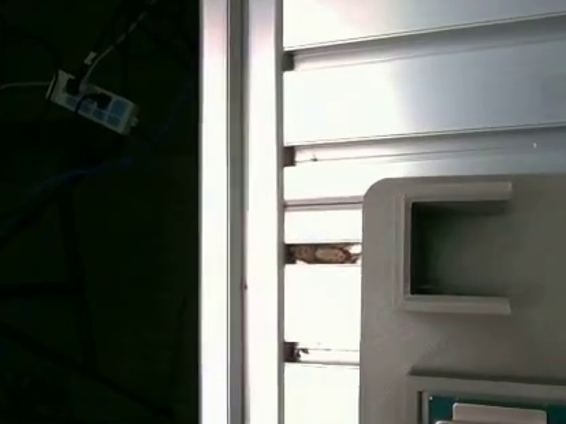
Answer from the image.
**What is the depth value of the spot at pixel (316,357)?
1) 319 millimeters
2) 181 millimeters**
2)

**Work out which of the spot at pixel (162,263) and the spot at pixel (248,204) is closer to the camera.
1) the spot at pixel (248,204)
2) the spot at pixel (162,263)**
1)

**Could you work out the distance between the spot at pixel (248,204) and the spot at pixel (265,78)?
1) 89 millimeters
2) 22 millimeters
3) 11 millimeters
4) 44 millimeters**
4)

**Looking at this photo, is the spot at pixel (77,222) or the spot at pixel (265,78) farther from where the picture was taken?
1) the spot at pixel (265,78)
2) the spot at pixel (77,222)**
2)

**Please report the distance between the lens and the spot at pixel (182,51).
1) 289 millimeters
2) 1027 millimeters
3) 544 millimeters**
2)

